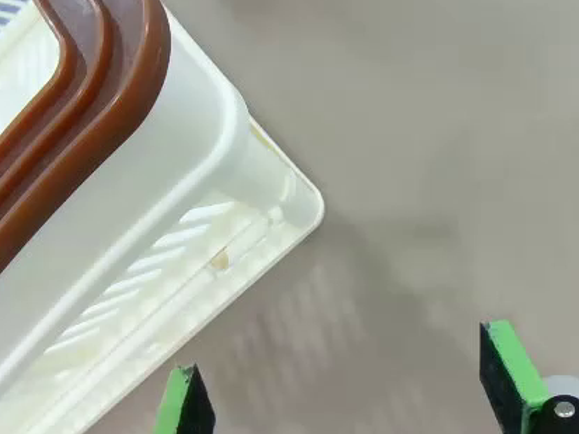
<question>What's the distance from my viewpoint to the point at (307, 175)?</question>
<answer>0.283 m.</answer>
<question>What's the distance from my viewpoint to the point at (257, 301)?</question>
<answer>0.282 m.</answer>
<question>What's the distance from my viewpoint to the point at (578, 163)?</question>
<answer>0.254 m.</answer>
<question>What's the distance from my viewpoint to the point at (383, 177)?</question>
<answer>0.275 m.</answer>
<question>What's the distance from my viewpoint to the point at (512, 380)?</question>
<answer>0.106 m.</answer>
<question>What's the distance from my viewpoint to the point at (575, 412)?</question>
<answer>0.088 m.</answer>
